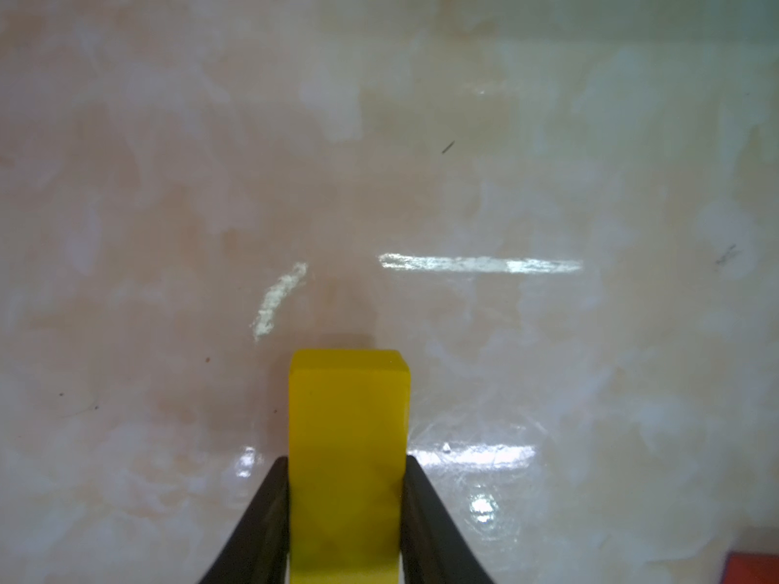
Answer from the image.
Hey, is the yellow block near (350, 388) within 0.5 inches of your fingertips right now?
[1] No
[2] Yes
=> 1
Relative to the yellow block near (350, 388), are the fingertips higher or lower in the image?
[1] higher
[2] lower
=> 2
